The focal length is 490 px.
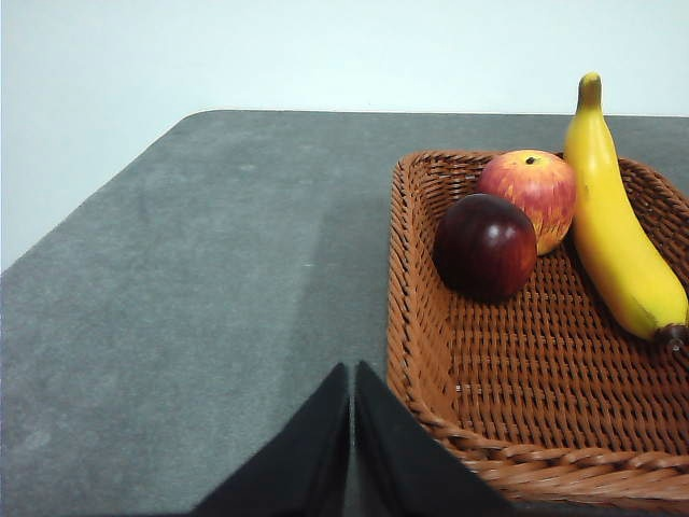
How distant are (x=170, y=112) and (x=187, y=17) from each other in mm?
131

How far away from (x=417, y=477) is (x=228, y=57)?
2.256 feet

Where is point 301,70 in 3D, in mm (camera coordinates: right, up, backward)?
(-69, 257, -666)

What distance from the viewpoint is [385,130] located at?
63.8 cm

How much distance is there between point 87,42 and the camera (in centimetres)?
66.9

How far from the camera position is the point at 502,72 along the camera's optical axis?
657mm

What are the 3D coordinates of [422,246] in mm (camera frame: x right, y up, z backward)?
(44, 8, -308)

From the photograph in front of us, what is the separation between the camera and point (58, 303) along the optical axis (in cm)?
32.9

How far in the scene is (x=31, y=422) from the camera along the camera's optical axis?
0.247 metres

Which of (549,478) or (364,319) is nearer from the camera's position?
(549,478)

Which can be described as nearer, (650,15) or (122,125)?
(650,15)

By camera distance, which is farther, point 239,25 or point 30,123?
point 30,123

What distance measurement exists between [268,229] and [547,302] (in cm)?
22.5

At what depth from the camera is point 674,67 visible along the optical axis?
64.6 centimetres

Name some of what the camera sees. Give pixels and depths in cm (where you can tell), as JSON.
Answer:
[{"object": "red apple", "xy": [529, 191], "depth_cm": 32.5}, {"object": "banana", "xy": [615, 232], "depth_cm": 31.6}, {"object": "dark red-purple fruit", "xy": [486, 246], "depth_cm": 29.0}, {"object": "wicker basket", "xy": [432, 397]}, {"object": "grey table", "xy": [194, 311], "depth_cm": 32.1}]

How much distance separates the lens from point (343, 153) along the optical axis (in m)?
0.568

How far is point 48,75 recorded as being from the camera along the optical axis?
0.693 meters

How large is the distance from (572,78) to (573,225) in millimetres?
403
